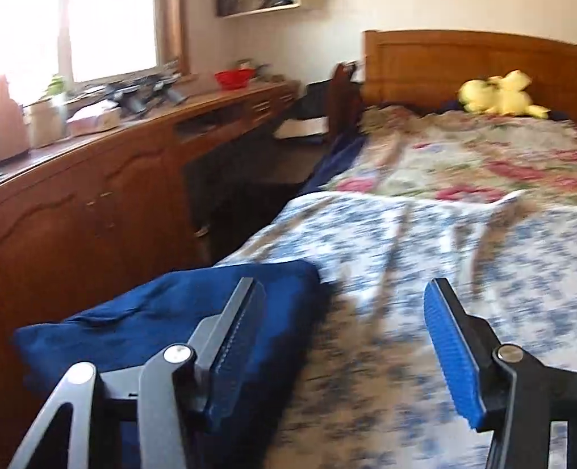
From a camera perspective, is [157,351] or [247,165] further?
[247,165]

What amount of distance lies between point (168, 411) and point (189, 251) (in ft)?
3.82

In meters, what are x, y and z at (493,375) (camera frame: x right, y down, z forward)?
(0.051, 0.039, 0.075)

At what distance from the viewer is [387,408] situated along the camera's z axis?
0.34 m

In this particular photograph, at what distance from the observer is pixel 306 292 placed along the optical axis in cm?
40.1

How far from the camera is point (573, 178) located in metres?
0.86

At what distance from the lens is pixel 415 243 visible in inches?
25.63

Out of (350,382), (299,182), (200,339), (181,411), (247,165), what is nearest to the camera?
(181,411)

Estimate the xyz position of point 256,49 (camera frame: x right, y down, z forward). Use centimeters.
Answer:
(-24.2, -118.6, 204.5)

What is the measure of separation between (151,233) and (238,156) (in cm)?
71.1

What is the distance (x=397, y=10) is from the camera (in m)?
1.65

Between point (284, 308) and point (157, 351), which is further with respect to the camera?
point (284, 308)

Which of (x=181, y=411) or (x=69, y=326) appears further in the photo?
(x=69, y=326)

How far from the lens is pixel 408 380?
37.4 cm

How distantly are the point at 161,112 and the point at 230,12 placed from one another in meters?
1.15

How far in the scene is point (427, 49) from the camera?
1.65 m

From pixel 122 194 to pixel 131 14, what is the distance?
3.536 ft

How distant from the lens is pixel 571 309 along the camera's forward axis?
0.41 metres

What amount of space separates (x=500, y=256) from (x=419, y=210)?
24.9 cm

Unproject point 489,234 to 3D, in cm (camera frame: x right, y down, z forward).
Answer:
(40.7, 0.8, 62.9)

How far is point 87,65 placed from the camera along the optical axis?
1184 mm

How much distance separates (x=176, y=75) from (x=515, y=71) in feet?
5.86

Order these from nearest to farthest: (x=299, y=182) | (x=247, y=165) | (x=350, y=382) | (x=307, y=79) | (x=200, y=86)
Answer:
1. (x=350, y=382)
2. (x=299, y=182)
3. (x=247, y=165)
4. (x=200, y=86)
5. (x=307, y=79)
